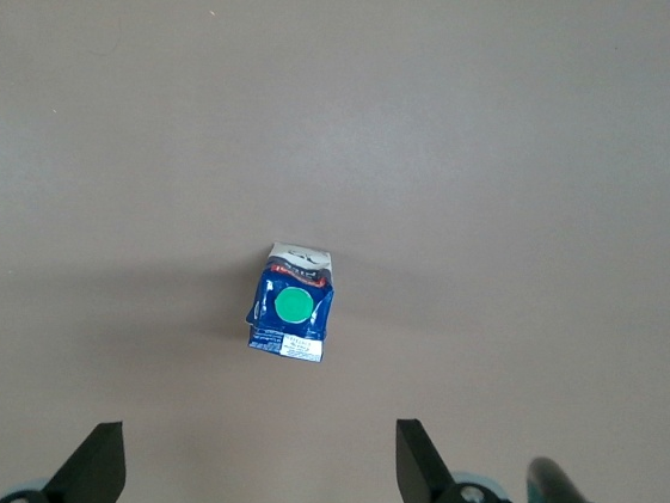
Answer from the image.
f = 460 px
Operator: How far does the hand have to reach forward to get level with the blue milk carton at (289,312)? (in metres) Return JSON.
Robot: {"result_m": 0.25}
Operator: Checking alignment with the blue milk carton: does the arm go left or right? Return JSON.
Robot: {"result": "right"}
